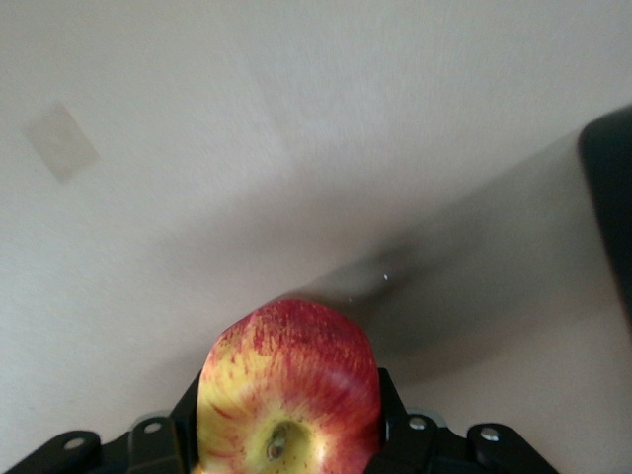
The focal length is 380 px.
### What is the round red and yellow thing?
An apple

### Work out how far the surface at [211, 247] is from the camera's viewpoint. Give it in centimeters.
around 18cm

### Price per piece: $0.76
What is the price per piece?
The price per piece is $0.76.

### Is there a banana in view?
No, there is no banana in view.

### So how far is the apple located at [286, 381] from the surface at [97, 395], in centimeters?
around 13cm

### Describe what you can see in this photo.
A red and yellow apple sits at the bottom of the view between the black fingers of a gripper. Behind it is a plain, pale surface with a soft shadow stretching to the right and a small beige square patch at the upper left. Part of a dark object shows at the right edge.

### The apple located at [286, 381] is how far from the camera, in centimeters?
around 12cm

